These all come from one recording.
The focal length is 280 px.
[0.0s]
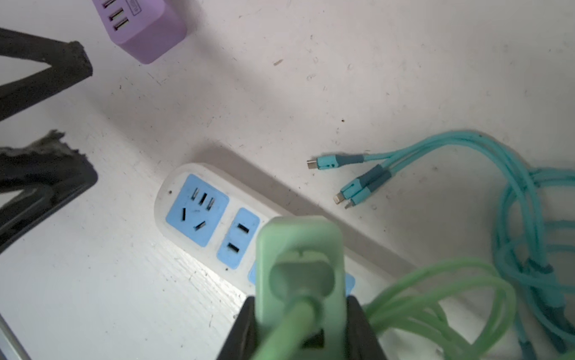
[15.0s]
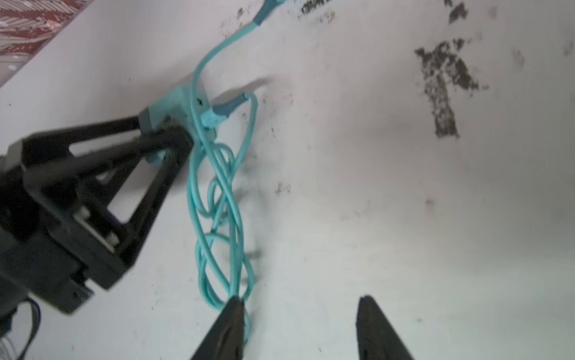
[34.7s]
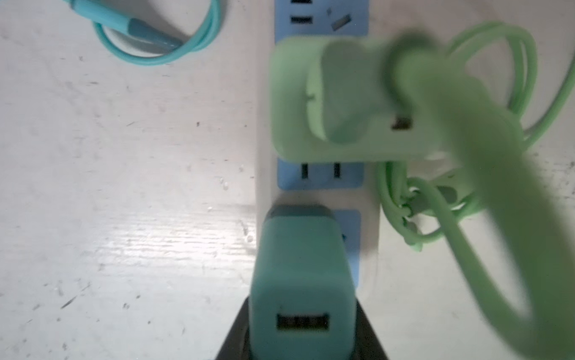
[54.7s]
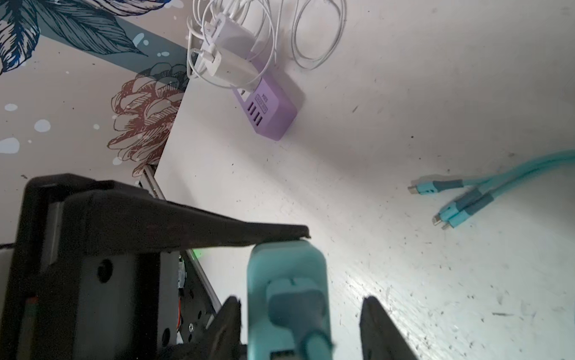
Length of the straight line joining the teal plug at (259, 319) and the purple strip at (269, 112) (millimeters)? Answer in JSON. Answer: {"result_mm": 266}
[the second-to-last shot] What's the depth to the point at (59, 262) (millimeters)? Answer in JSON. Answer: {"result_mm": 168}
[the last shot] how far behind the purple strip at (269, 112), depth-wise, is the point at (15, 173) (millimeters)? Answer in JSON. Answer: {"result_mm": 234}
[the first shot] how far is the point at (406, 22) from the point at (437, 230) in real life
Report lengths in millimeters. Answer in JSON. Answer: {"result_mm": 143}
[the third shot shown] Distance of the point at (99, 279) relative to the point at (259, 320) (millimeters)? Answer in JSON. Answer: {"result_mm": 138}
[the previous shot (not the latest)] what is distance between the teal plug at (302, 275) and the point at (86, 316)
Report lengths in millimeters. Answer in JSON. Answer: {"result_mm": 165}
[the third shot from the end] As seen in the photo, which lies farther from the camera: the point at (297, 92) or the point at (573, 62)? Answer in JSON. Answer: {"result": "point at (297, 92)"}
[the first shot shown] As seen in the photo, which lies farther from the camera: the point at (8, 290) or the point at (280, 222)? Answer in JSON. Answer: {"result": "point at (8, 290)"}
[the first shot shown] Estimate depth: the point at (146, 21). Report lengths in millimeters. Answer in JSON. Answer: {"result_mm": 207}
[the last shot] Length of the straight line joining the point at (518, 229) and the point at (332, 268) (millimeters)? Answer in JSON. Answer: {"result_mm": 152}
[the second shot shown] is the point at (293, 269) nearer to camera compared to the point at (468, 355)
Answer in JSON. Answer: {"result": false}
